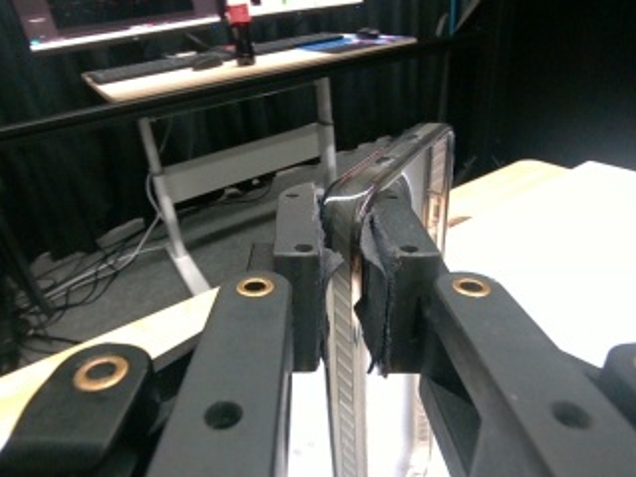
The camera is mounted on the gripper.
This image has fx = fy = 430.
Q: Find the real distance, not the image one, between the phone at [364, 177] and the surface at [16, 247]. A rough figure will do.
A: 142 cm.
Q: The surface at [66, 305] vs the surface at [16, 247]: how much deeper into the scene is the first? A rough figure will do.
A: 36 cm.
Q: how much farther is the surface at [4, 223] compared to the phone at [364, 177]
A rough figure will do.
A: 107 cm.
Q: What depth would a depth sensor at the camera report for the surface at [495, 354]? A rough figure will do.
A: 6 cm.
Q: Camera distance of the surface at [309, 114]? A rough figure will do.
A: 223 cm.
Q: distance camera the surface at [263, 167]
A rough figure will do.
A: 187 cm.
